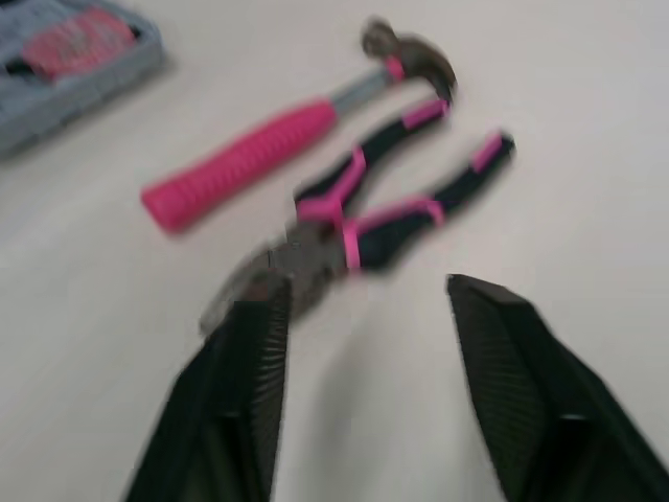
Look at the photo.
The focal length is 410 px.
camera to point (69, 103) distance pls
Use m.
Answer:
0.202 m
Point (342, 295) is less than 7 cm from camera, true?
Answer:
no
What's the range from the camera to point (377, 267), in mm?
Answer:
147 mm
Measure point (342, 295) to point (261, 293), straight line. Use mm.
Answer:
61 mm
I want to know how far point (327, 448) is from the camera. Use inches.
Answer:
4.4 in
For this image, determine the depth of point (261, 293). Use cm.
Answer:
8.5 cm
